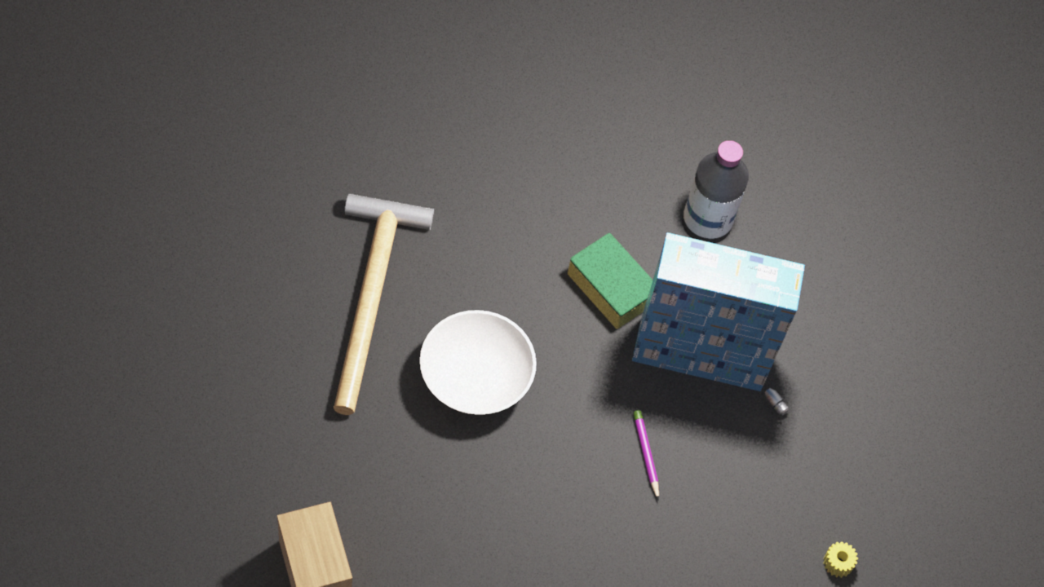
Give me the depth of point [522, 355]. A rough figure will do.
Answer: Approximately 8 feet.
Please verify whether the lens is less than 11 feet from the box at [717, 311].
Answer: Yes.
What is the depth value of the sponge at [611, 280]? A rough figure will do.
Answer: Approximately 8 feet.
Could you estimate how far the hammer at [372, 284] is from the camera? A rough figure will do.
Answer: Approximately 8 feet.
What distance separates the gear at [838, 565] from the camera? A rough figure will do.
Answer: Approximately 7 feet.
